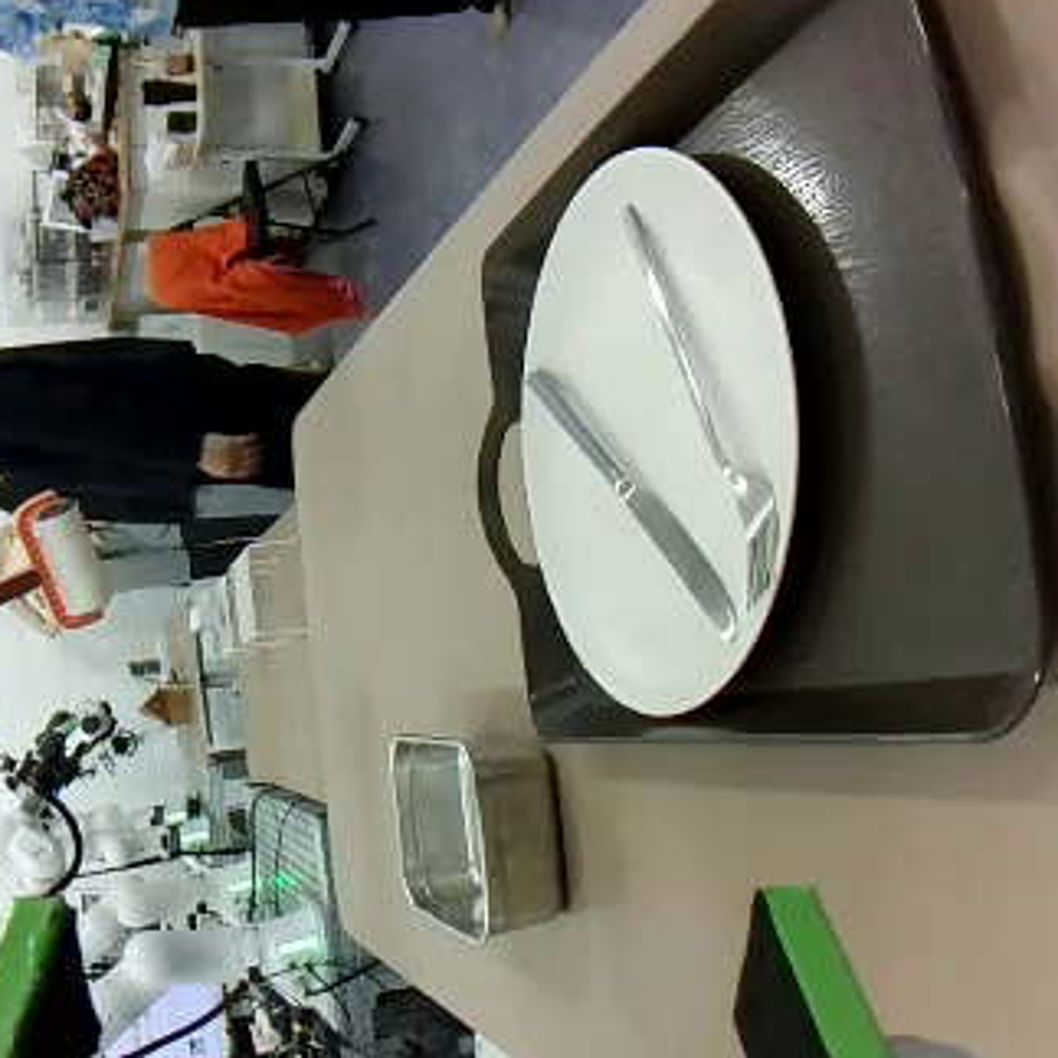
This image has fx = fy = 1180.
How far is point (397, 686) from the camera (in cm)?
102.5
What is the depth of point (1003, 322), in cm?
32.0
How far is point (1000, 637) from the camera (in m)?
0.355
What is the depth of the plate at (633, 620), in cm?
53.4
